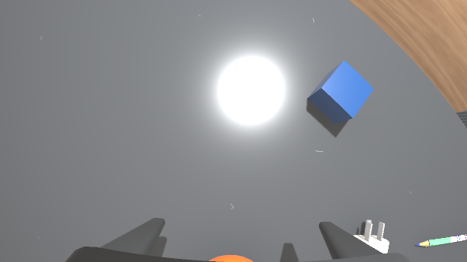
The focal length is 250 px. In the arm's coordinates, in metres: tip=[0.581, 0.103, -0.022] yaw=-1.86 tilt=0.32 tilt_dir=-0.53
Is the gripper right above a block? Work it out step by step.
Block: pixel (340, 93)
Going straight down, the gripper lands at: (236, 206)
Gap right in the image ≈ 0.071 m
Gap up in the image ≈ 0.085 m
Image right, in the arm's axes = (cos(yaw), sin(yaw)) = (cos(-1.86), sin(-1.86)) = (-0.285, -0.958)
Image up, in the arm's axes = (-sin(yaw), cos(yaw)) = (0.958, -0.285)
Move = gap right × image right + gap up × image up = 0.071 × (-0.285, -0.958) + 0.085 × (0.958, -0.285) = (0.061, -0.092) m
New position = tip + move = (0.581, 0.103) + (0.061, -0.092) = (0.642, 0.011) m
Distance to move = √(0.061² + (-0.092)²) = 0.110 m
Lined up (within 0.02 m)? 0.110 ≥ 0.02, so no
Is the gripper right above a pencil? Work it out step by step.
Pencil: pixel (448, 239)
Going straight down, the gripper lands at: (236, 206)
Gap right in the image ≈ 0.231 m
Gap up in the image ≈ -0.049 m
Image right, in the arm's axes = (cos(yaw), sin(yaw)) = (cos(-1.86), sin(-1.86)) = (-0.285, -0.958)
Image up, in the arm's axes = (-sin(yaw), cos(yaw)) = (0.958, -0.285)
Move = gap right × image right + gap up × image up = 0.231 × (-0.285, -0.958) + (-0.049) × (0.958, -0.285) = (-0.113, -0.207) m
New position = tip + move = (0.581, 0.103) + (-0.113, -0.207) = (0.468, -0.104) m
Distance to move = √((-0.113)² + (-0.207)²) = 0.236 m
Lined up (within 0.02 m)? 0.236 ≥ 0.02, so no
